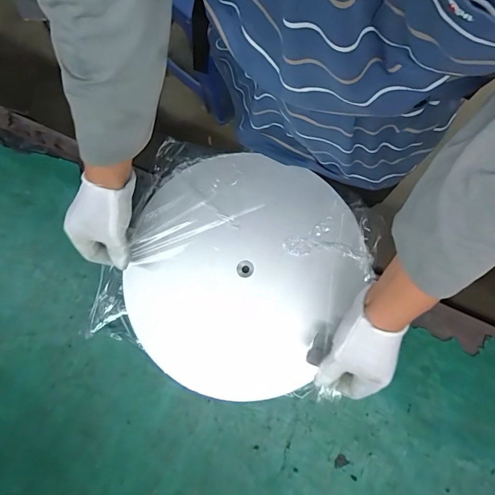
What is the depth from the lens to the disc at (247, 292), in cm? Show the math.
Edge pixels: (124, 270), (371, 270)
True size across the view ≈ 33.5 cm
Apparent size = 371 − 124 = 247 px
Focal length ≈ 390 px
Distance = focal length × true size / apparent size = 390 × 33.5 / 247 = 52.9 cm
